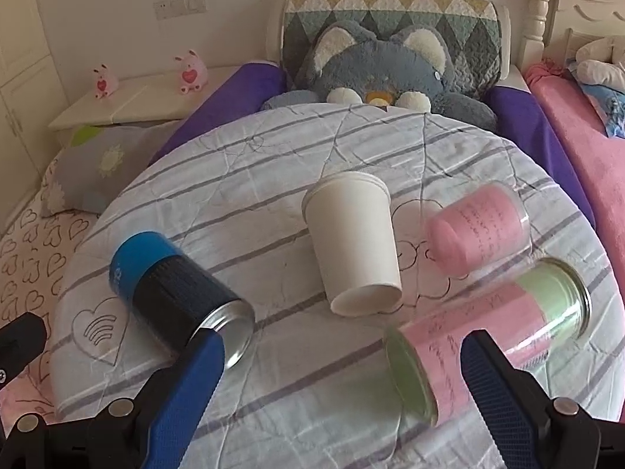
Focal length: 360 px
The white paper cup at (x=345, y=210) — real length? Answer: That's around 10.8 cm.
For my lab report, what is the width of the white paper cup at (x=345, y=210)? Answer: About 5.8 cm across.
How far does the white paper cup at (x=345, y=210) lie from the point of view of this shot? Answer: Maybe 26.2 cm.
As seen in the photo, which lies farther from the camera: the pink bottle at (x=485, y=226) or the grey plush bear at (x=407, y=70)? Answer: Farther: the grey plush bear
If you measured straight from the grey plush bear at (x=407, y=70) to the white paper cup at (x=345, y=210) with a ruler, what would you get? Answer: The distance is about 75.4 cm.
